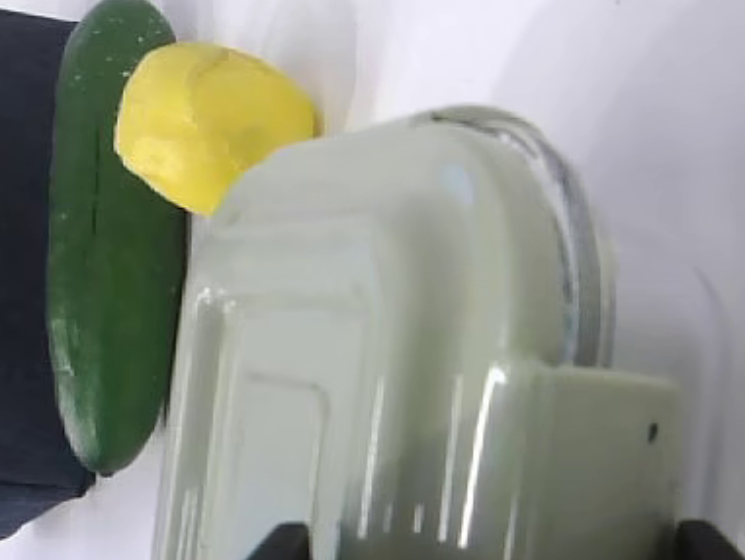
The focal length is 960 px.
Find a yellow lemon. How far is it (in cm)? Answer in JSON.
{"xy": [210, 110], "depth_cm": 26.3}
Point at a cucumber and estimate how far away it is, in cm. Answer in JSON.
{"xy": [118, 237], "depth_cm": 34.1}
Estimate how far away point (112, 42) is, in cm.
35.6
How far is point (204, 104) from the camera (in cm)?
26.3
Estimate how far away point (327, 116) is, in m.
0.285
